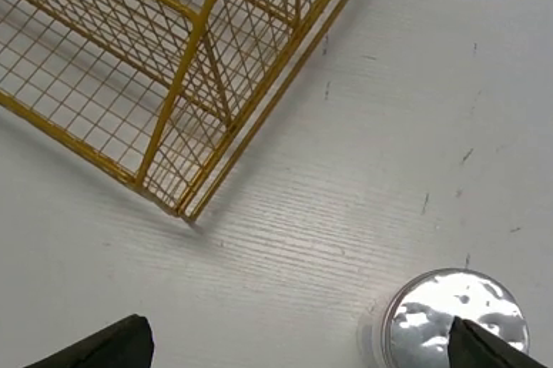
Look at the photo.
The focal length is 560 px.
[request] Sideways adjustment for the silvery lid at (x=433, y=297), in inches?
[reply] 2 to the right
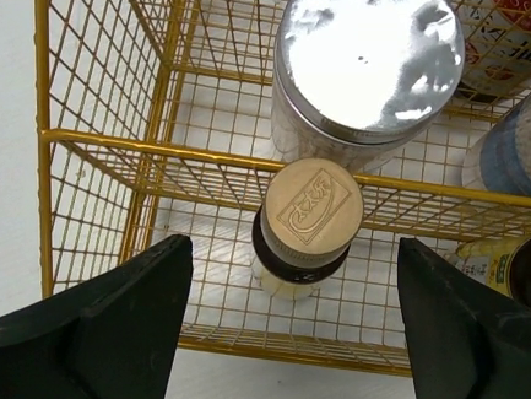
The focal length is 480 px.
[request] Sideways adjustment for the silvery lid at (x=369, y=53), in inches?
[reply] 1 to the right
